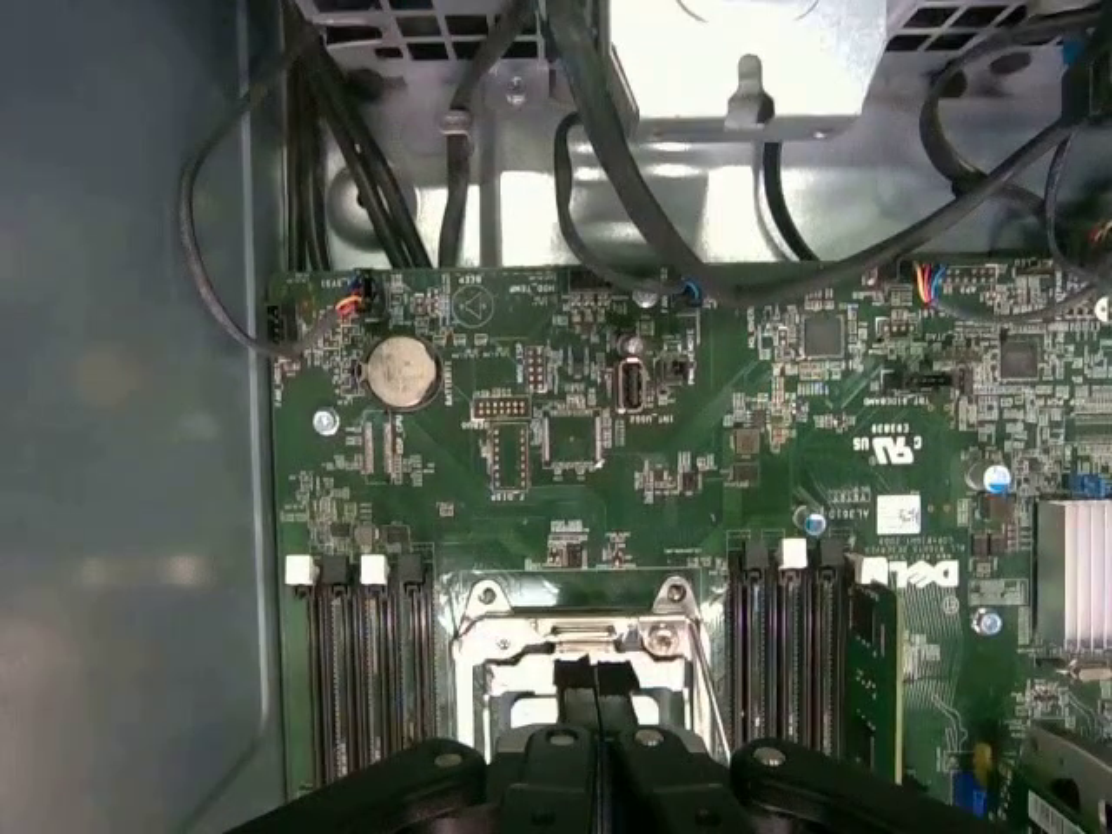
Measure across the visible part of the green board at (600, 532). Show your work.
Real size ~ 22.8 cm
Edges: (276, 531), (1032, 535)
Size in pixels = sqrt((1032 - 276)**2 + (535 - 531)**2) = 756 px
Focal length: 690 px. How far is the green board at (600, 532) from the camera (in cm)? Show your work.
Depth = focal length * real size / size in pixels = 690 * 22.8 / 756 = 20.8 cm
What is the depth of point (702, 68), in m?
0.12
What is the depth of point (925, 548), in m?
0.21
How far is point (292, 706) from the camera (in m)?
0.21
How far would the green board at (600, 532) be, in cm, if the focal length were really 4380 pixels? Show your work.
Depth = focal length * real size / size in pixels = 4380 * 22.8 / 756 = 132.1 cm
